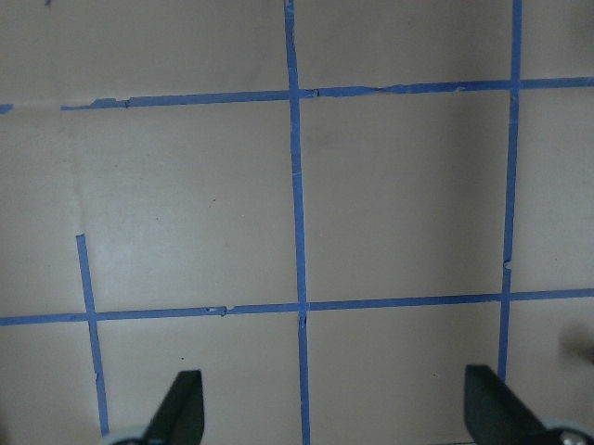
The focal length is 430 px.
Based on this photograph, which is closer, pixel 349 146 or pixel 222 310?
pixel 349 146

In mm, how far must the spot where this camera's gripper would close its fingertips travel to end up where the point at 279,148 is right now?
345

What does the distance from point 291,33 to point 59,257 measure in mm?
361

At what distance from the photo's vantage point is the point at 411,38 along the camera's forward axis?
0.451 meters

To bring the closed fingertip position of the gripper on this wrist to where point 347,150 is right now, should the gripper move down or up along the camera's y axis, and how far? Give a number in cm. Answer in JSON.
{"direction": "up", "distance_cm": 13.9}

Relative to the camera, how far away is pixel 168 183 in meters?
0.480

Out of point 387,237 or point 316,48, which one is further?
point 387,237

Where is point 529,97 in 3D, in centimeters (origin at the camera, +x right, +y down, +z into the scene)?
(25.0, -13.7, 46.5)

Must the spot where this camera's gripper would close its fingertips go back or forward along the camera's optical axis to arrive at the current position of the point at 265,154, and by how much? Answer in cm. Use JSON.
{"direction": "forward", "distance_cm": 31.5}

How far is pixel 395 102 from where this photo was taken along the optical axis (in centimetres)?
46.5

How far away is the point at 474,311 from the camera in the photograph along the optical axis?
0.516m

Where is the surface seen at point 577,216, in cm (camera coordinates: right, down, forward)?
(32.1, -0.9, 49.4)

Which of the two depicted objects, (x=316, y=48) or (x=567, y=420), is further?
(x=567, y=420)

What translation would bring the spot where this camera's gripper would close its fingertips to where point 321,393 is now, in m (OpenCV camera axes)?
(0.017, 0.154, 0.375)

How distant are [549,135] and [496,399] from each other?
1.446 ft

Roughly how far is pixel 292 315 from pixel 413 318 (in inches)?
5.69

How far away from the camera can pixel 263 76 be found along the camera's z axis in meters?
0.458

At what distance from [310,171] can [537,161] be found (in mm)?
254

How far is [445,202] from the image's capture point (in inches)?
19.23

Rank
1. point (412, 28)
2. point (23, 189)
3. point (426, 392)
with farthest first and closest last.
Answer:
1. point (426, 392)
2. point (23, 189)
3. point (412, 28)

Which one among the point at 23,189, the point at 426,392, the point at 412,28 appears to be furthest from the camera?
the point at 426,392

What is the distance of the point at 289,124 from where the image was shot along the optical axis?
0.469 m

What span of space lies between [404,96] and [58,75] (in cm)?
37.0

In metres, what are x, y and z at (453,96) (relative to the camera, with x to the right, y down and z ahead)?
(0.167, -0.137, 0.464)

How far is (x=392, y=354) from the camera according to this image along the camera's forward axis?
526mm

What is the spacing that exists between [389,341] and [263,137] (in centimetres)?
28.5

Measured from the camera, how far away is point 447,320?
1.698ft
